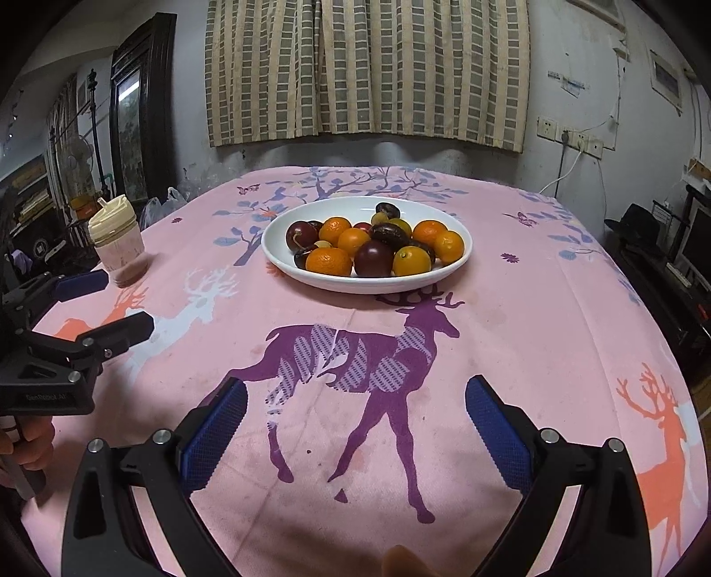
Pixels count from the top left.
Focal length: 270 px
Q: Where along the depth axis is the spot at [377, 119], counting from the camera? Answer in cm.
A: 88.6 centimeters
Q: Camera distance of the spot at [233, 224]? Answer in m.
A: 0.427 meters
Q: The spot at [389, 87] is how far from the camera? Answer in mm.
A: 823 millimeters
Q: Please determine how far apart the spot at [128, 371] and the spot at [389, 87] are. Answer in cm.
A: 116.1 centimeters
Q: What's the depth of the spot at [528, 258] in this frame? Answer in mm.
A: 321 millimeters
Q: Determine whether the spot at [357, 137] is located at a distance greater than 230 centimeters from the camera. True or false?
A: false
